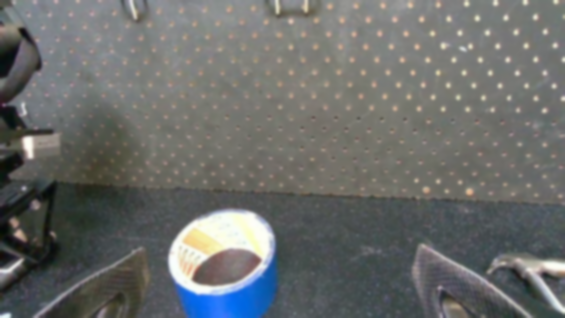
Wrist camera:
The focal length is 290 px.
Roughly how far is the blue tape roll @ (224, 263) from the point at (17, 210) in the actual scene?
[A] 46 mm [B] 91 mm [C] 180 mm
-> C
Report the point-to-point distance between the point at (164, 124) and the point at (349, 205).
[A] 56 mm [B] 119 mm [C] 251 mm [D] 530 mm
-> C
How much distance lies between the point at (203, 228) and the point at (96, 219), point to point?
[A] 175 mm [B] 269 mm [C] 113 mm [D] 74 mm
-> A
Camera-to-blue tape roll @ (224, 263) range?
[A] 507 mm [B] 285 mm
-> B
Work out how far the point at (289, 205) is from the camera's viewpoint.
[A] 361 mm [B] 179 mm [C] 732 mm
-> A
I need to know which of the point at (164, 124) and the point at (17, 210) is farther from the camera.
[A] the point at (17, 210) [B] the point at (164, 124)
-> B
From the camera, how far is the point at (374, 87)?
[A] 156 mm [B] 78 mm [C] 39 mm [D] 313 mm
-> D
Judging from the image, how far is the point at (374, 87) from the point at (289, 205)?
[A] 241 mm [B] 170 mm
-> B
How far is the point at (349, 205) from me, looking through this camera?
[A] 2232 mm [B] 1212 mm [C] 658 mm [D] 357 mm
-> D
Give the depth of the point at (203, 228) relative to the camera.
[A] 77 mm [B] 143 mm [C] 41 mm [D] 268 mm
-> D
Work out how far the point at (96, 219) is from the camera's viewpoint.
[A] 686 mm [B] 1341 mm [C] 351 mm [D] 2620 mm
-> C
